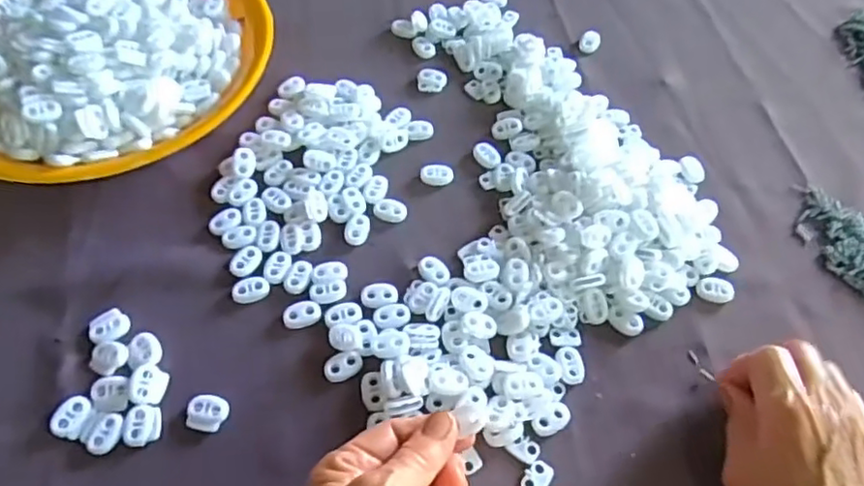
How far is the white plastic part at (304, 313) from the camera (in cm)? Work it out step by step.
Opposite edges: (282, 319), (321, 309)
True size ≈ 2.5 cm
Apparent size = √((321 − 282)² + (319 − 309)²) = 40 px
Focal length ≈ 620 px
Depth = focal length × true size ÷ apparent size = 620 × 2.5 ÷ 40 = 38.8 cm
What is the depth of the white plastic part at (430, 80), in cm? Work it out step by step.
Opposite edges: (416, 80), (447, 80)
True size ≈ 2.4 cm
Apparent size = 447 − 416 = 31 px
Depth = focal length × true size ÷ apparent size = 620 × 2.4 ÷ 31 = 48.0 cm
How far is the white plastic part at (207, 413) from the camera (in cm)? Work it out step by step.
Opposite edges: (185, 413), (229, 413)
True size ≈ 2.4 cm
Apparent size = 229 − 185 = 44 px
Depth = focal length × true size ÷ apparent size = 620 × 2.4 ÷ 44 = 33.8 cm
